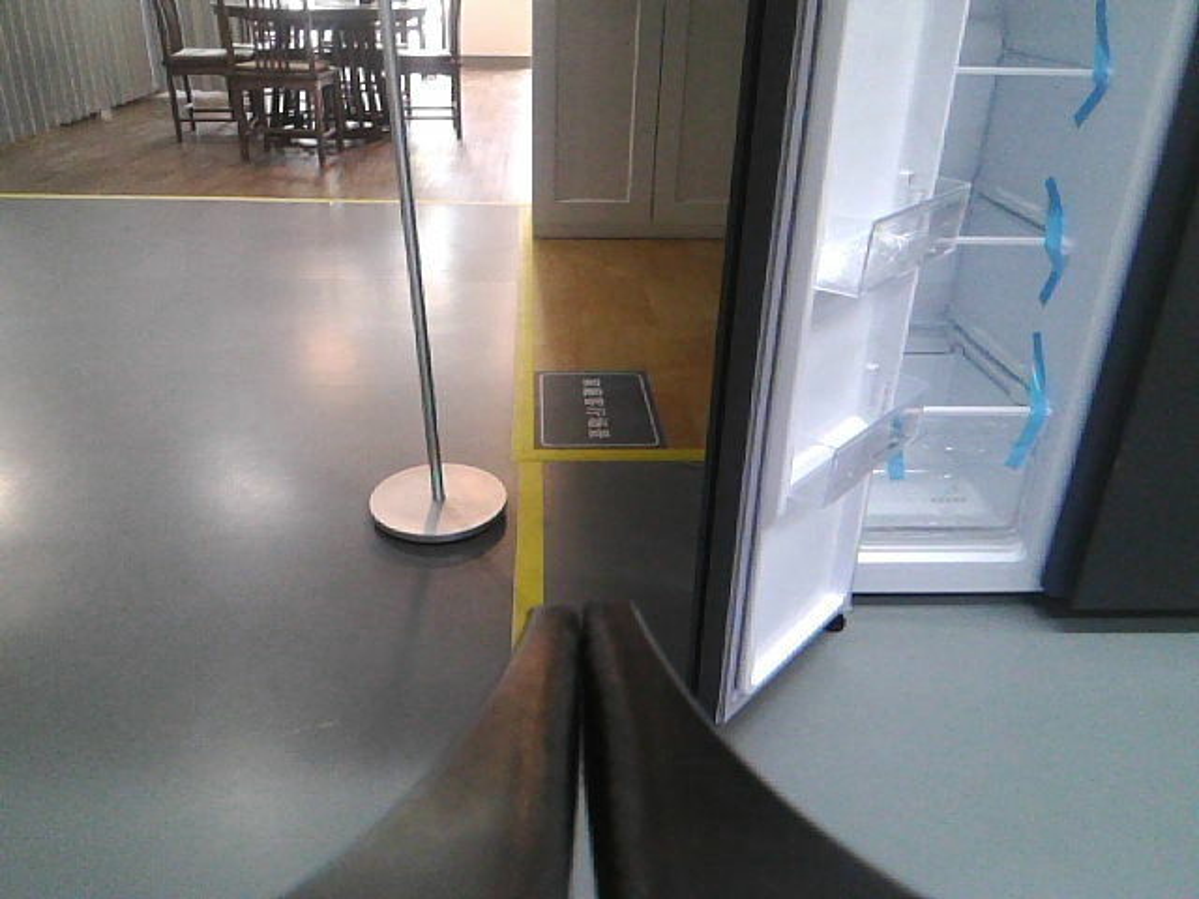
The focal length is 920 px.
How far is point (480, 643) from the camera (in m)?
1.505
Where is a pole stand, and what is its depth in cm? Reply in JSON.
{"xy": [405, 510], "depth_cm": 181.2}
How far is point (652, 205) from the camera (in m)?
3.813
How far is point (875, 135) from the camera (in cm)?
107.9
